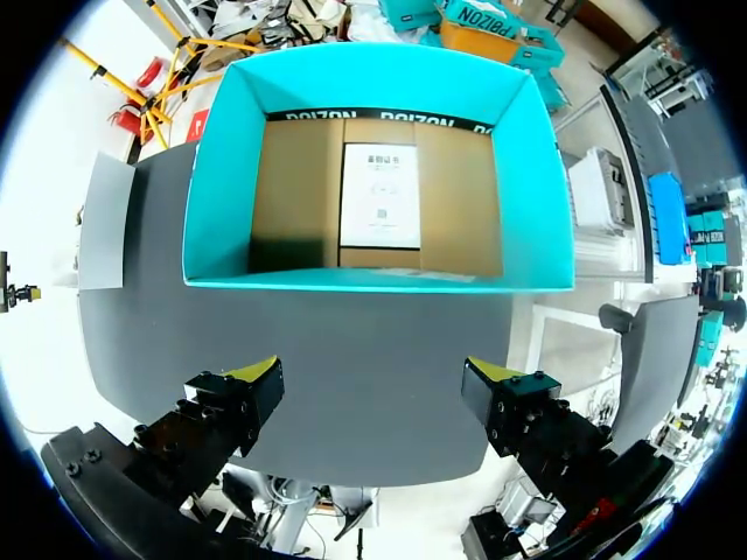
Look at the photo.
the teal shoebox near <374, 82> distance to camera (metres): 0.259
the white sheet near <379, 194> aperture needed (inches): 4.5
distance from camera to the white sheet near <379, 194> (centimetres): 34.8
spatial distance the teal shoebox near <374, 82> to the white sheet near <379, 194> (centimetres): 16.9
